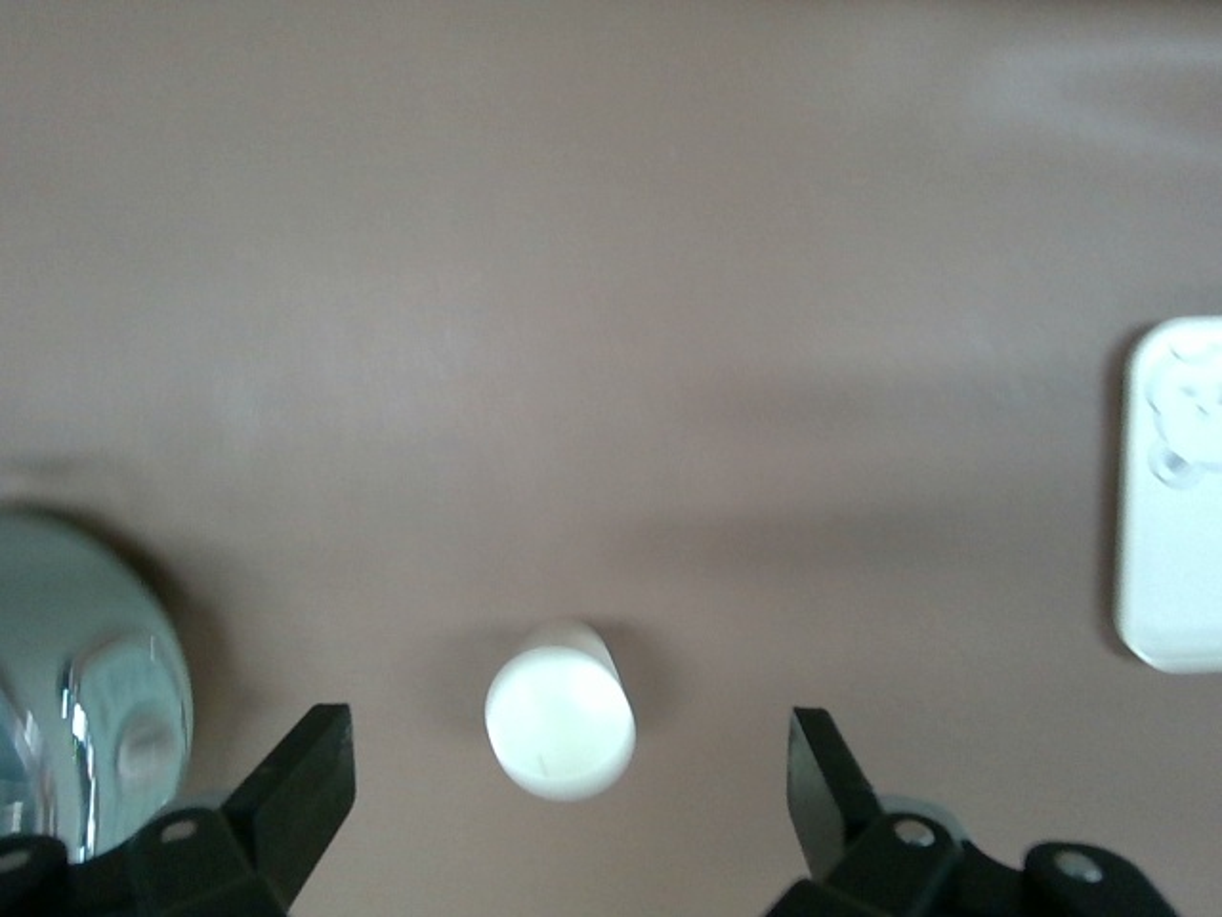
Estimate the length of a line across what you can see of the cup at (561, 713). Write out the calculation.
Actual span ≈ 7.6 cm
Edge pixels: (489, 741), (623, 691)
Span in the image = √((623 - 489)² + (741 - 691)²) = 143 px
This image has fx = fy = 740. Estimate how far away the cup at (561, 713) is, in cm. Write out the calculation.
Distance from the camera = focal length × actual span / span in the image = 740 × 7.6 / 143 = 39.3 cm
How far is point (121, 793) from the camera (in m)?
0.377
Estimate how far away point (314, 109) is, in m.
0.440
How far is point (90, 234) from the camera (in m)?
0.446
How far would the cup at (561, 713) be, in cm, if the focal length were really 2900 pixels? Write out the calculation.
Distance from the camera = focal length × actual span / span in the image = 2900 × 7.6 / 143 = 154.1 cm
